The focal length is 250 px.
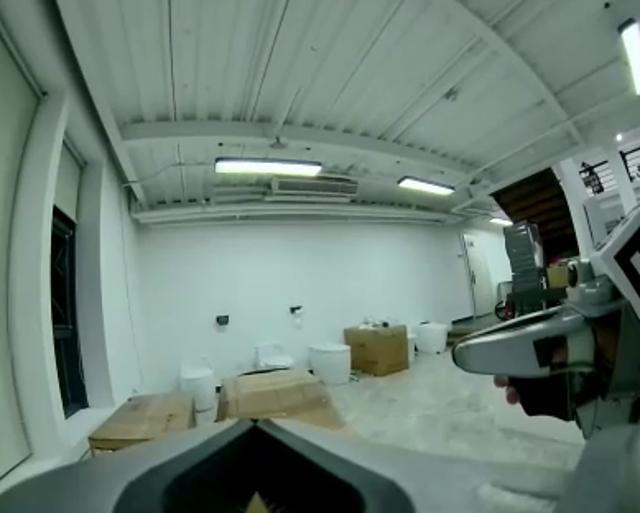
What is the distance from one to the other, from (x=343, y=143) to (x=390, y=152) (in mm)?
642

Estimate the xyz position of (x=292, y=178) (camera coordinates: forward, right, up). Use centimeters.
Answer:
(304.8, -31.4, 96.3)

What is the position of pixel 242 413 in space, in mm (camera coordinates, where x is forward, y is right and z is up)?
(929, -315, -701)

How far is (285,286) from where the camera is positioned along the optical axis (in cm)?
342.7

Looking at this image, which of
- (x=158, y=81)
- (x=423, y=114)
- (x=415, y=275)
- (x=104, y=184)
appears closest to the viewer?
(x=158, y=81)

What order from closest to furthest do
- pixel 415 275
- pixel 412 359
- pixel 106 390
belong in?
pixel 106 390
pixel 412 359
pixel 415 275

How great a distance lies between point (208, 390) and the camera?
2166 millimetres

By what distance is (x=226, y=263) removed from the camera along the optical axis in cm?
311.2

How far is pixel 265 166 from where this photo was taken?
239.2cm

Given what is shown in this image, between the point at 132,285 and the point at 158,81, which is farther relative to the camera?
the point at 132,285

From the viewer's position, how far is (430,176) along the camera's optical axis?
3828mm

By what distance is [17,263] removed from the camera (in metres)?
0.598

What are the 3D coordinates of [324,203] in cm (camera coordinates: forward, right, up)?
(357.8, 8.1, 75.0)

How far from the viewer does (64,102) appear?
2.906 feet

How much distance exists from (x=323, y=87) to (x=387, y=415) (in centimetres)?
282.2

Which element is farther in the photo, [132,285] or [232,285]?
[232,285]

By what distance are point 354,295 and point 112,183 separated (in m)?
3.491

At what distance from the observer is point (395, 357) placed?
321.9 cm

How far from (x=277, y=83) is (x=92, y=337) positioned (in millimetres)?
2455

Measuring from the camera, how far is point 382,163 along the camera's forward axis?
331.3 cm

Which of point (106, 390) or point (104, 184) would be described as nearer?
point (106, 390)

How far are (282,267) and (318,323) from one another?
3.146 ft

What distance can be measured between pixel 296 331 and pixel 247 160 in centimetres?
227.1
